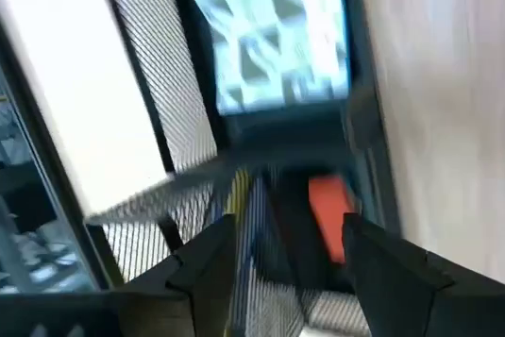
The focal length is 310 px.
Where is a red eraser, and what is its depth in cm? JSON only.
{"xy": [328, 216], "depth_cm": 16.9}
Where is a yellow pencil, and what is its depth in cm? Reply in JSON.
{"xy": [236, 190], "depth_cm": 15.0}
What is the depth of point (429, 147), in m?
0.138
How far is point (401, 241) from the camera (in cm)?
8.1
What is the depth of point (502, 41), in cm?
11.3
